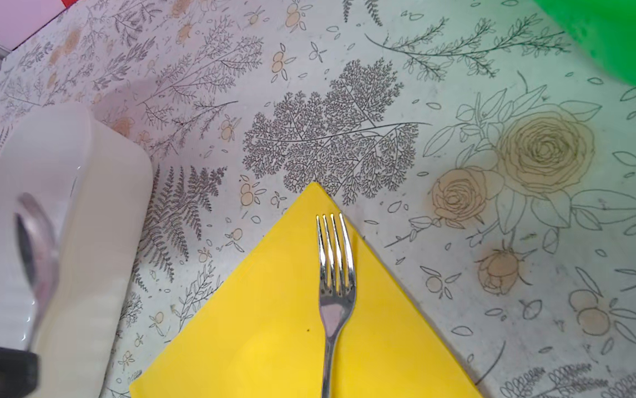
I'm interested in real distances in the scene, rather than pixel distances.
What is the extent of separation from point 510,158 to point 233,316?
0.18 m

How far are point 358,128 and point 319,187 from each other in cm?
4.1

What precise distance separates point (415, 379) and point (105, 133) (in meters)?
0.26

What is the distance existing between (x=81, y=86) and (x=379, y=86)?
1.279 ft

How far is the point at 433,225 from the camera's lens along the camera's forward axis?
0.19 m

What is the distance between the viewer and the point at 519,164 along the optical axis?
7.02 inches

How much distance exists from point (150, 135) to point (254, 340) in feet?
0.71

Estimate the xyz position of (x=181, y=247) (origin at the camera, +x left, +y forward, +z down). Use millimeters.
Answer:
(105, 286, 35)

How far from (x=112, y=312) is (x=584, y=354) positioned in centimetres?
30.0

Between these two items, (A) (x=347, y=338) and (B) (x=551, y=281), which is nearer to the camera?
(B) (x=551, y=281)

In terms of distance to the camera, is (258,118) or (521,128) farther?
(258,118)

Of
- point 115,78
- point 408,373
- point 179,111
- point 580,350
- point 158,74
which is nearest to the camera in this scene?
point 580,350

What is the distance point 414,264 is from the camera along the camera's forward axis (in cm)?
19.0

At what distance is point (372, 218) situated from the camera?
0.689 ft

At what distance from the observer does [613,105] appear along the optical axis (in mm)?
166

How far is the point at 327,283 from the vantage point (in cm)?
20.9

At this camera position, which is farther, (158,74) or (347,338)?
(158,74)

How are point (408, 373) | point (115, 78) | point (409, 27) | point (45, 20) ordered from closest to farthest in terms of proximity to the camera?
point (408, 373) → point (409, 27) → point (115, 78) → point (45, 20)

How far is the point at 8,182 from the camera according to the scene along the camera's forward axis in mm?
350

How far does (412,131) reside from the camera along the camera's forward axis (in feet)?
0.70

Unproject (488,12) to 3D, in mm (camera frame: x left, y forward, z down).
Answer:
(-94, 209, -95)

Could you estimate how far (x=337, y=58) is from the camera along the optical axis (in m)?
0.26

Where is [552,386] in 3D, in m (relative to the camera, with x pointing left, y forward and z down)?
(-0.095, 0.148, 0.071)
